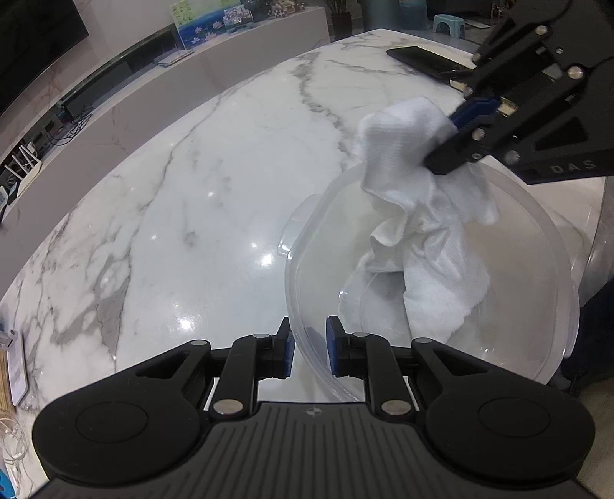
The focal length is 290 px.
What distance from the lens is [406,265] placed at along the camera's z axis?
165mm

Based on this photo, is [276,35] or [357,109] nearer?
[357,109]

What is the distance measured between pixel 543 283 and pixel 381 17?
1.837 metres

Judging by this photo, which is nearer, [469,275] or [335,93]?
[469,275]

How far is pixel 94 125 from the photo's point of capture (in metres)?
0.867

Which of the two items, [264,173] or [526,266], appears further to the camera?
[264,173]

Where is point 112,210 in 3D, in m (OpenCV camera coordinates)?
(-0.268, -0.061, 0.313)

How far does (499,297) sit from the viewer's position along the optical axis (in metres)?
0.178

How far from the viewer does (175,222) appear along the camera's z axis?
0.899 feet

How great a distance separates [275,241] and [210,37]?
4.864 ft

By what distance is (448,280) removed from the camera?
0.152 metres

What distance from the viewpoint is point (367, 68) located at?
0.389 meters

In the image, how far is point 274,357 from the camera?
0.098 metres

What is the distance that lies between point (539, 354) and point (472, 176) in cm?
13.4

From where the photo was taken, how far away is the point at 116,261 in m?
0.263

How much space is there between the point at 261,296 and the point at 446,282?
0.436 feet

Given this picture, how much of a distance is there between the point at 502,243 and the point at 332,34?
173.8cm

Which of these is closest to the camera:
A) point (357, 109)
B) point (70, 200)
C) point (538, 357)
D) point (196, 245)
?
point (538, 357)

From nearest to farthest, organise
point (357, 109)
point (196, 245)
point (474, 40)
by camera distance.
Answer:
point (196, 245) < point (357, 109) < point (474, 40)

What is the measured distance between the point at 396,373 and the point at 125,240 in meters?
0.316

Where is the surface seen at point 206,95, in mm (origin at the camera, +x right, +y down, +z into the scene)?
(-505, -765, 1146)

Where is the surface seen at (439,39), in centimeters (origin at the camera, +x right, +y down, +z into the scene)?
(85.4, -145.3, 137.5)

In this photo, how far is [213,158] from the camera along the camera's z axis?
318 millimetres
